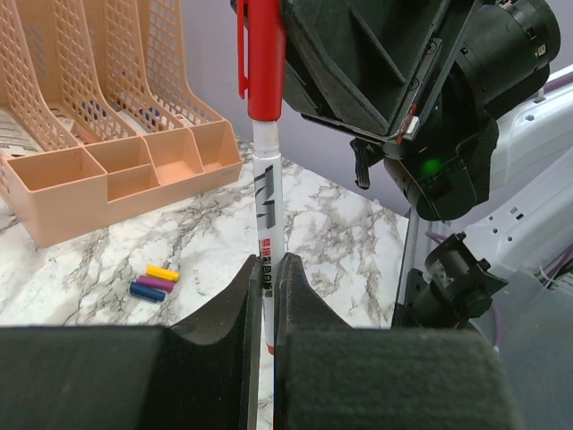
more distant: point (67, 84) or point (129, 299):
Point (67, 84).
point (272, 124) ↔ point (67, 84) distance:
0.638 metres.
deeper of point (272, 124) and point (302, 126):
Point (302, 126).
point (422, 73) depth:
0.156 metres.
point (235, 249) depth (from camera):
0.514 metres.
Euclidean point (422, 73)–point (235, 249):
0.399 metres.
